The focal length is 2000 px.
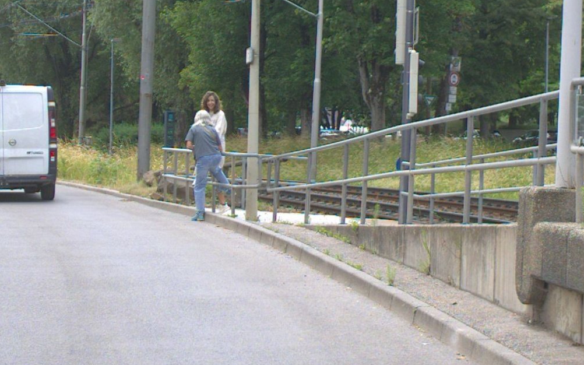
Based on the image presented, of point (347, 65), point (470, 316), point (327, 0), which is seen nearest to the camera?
point (470, 316)

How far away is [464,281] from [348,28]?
61.9 meters

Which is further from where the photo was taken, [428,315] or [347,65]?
[347,65]

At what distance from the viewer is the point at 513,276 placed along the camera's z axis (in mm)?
13980

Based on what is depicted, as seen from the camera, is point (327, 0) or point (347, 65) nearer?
point (327, 0)

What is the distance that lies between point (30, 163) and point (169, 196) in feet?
7.65

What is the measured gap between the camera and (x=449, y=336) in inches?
520

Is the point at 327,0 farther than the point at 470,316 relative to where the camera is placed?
Yes

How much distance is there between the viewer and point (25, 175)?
3249 cm

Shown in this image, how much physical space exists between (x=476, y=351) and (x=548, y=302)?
0.54m

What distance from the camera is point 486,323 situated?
13400mm

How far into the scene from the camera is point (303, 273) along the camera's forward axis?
19128 mm

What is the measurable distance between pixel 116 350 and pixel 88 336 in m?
0.78

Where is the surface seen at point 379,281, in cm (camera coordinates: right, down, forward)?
(73, 83, 1688)

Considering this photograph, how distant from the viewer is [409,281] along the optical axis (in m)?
16.0

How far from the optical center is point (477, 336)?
41.5 ft

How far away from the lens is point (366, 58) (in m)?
80.0

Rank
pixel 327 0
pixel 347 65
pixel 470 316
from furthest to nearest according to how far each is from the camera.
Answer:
pixel 347 65 → pixel 327 0 → pixel 470 316

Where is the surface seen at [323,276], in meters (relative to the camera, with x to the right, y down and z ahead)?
(0.30, 0.88, 18.82)

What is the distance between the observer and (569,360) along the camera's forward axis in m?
11.4

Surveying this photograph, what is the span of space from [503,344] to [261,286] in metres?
5.71

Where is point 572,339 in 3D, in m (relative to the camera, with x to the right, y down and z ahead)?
(1.69, 0.94, 12.10)

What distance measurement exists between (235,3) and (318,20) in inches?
135
